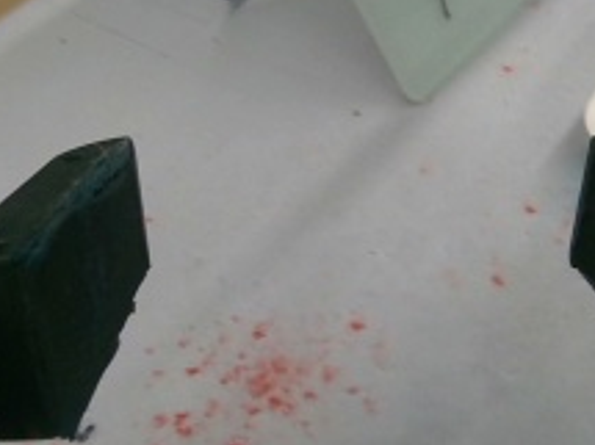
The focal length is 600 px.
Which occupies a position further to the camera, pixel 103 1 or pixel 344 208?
pixel 103 1

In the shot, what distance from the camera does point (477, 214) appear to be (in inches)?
8.04

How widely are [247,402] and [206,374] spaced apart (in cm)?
1.8

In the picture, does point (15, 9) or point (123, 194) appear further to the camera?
point (15, 9)

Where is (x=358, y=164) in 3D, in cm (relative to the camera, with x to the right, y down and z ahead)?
(2.4, -2.3, 23.4)

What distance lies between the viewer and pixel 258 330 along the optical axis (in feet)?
0.660

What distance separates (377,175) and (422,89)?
44mm

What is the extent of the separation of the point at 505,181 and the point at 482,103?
0.042 meters

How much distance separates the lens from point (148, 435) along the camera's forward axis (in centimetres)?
19.0

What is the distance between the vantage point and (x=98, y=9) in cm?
37.1

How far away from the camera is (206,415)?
7.40 inches

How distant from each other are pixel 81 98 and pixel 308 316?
19.0cm

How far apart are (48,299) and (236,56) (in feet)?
0.804

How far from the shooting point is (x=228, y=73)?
0.965 feet

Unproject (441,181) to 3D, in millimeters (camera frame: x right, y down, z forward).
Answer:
(53, -15, 218)

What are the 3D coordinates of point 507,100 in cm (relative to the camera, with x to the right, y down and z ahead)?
(8.3, -4.8, 23.2)

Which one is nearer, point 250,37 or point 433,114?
point 433,114

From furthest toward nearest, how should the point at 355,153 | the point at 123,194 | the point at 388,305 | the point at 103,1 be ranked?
1. the point at 103,1
2. the point at 355,153
3. the point at 388,305
4. the point at 123,194

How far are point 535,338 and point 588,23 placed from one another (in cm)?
14.9

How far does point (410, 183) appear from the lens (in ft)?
0.725

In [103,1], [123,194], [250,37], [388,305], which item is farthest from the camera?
[103,1]

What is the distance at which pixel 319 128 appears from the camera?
0.252 metres

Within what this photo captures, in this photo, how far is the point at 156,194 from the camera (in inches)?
10.03
